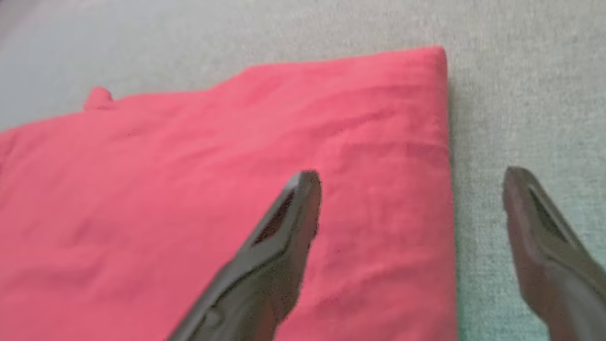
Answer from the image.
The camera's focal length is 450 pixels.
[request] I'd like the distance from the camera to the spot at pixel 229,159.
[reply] approx. 151mm
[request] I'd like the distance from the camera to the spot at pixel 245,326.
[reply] approx. 77mm
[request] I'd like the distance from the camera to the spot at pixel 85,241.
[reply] approx. 164mm
